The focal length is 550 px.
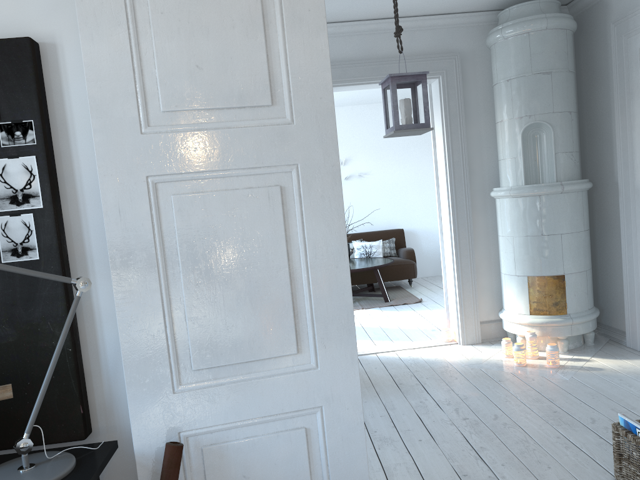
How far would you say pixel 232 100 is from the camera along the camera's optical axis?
1533 millimetres

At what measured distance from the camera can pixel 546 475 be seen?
259cm

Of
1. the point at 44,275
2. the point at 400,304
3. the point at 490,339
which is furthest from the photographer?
the point at 400,304

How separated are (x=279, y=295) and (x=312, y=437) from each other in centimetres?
44

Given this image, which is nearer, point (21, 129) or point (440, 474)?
point (21, 129)

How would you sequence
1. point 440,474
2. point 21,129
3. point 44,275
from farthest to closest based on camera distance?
1. point 440,474
2. point 21,129
3. point 44,275

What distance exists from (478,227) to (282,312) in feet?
11.8

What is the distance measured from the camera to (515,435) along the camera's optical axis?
3.03 metres

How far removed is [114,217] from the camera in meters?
1.48

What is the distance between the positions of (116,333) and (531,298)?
140 inches

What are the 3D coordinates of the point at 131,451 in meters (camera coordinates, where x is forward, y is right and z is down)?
(1.71, -0.58, 0.62)

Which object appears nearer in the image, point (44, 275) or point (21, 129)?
point (44, 275)

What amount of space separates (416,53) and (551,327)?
8.20ft

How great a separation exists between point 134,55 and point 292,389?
3.36 ft

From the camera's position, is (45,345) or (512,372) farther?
(512,372)

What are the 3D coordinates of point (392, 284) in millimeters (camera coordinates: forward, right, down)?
(8622, 1123, 527)

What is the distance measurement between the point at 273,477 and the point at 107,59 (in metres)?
1.25

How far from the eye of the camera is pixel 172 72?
1493mm

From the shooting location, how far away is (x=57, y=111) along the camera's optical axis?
1614 millimetres

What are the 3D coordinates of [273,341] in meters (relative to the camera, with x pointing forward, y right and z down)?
(1.60, -0.13, 0.26)

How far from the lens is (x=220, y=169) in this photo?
1.54m

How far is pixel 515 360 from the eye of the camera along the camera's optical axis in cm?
416

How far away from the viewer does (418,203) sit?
882 centimetres
